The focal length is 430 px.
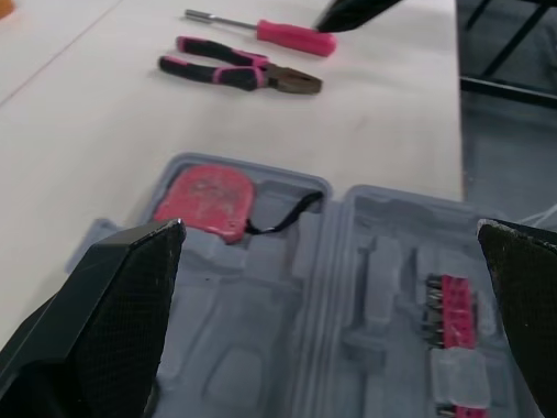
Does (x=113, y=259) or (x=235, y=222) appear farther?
(x=235, y=222)

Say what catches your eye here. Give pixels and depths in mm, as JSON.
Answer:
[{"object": "screwdriver", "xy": [292, 36], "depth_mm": 450}]

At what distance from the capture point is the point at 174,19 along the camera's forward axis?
1.602 feet

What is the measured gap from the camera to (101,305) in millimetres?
63

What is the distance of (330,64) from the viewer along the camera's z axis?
1.466 ft

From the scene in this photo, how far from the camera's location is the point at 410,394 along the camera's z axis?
22.7cm

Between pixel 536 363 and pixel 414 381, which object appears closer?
pixel 536 363

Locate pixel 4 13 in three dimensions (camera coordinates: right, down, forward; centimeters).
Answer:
(-28.7, -20.5, 45.3)

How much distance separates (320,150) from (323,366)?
7.42 inches

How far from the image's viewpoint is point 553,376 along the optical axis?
0.07m

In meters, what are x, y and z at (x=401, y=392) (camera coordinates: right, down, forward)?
(0.066, 0.097, 0.228)

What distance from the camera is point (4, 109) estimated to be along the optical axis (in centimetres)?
37.3

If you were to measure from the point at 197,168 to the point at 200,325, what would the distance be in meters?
0.11

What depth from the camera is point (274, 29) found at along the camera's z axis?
45.3 cm

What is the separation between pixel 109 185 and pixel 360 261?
0.622 ft

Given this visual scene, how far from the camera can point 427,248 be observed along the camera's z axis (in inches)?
11.20

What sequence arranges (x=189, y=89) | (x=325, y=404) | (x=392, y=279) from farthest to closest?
(x=189, y=89), (x=392, y=279), (x=325, y=404)

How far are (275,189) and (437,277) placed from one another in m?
0.13
